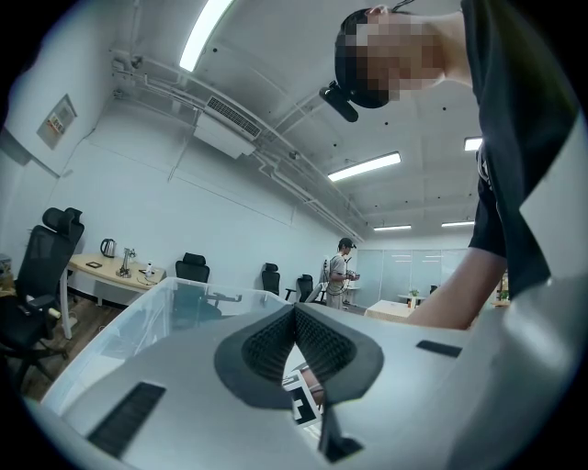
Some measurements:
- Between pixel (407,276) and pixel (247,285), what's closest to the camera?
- Pixel (247,285) is nearer.
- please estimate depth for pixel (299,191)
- Its depth is about 3.10 meters.
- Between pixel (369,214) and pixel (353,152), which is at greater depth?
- pixel (369,214)
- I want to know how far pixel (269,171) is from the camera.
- It's 2.76 meters away.
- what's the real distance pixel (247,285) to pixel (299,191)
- approx 2.30 meters
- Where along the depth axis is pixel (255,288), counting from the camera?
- It's about 2.64 meters away.
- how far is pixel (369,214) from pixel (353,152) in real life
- Looks like 2.86 meters.
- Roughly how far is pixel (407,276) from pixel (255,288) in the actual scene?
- They're about 5.10 meters apart.
